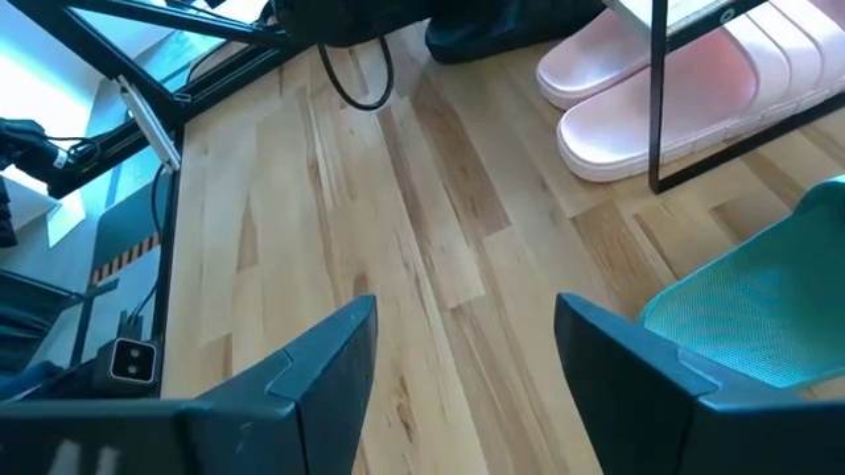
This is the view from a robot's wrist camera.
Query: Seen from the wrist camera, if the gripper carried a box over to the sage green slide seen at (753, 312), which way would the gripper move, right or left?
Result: right
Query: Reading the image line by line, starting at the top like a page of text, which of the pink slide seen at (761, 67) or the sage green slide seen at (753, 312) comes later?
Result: the sage green slide
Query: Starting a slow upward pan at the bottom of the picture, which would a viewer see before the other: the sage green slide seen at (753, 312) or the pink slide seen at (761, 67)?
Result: the sage green slide
